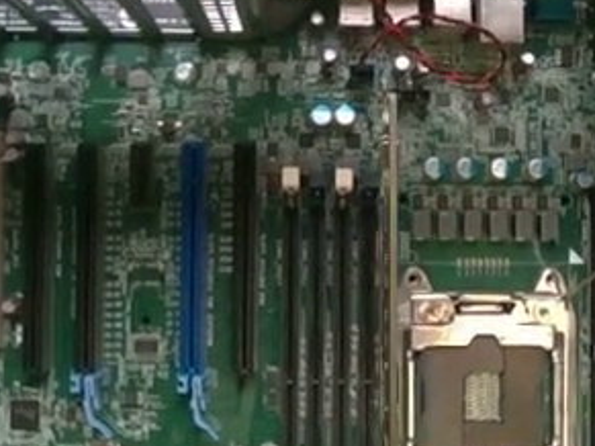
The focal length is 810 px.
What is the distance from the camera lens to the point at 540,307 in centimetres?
32.2

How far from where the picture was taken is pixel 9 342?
326 millimetres

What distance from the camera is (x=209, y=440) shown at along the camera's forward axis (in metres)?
0.325

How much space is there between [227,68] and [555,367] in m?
0.180

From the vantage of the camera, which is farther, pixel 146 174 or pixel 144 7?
pixel 146 174

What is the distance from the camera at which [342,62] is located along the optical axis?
327 millimetres

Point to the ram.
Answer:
[391,301]

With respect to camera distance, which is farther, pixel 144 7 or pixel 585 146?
pixel 585 146

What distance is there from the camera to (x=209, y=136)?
0.328 metres

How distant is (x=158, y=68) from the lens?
0.328 meters

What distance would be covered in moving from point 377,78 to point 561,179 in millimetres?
86

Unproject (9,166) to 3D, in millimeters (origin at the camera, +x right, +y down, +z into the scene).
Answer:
(-115, -23, 326)

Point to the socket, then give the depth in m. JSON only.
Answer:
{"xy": [485, 395], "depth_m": 0.323}

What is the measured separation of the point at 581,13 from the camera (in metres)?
0.325

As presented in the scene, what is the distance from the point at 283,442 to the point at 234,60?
155mm

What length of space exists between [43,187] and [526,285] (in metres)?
0.198

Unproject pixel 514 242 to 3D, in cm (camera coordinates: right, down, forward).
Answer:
(8.9, 0.8, 32.6)

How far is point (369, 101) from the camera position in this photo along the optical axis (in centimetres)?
32.8

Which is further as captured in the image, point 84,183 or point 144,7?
point 84,183
